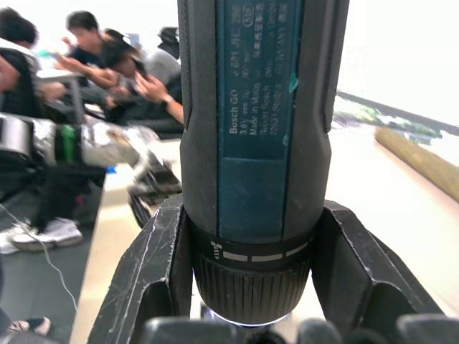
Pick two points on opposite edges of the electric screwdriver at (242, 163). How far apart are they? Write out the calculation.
True size ≈ 3.5 cm
Edge pixels: (181, 163), (329, 163)
Apparent size = 329 − 181 = 148 px
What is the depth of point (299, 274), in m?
0.078
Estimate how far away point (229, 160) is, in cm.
6.0
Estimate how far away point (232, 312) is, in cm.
8.2
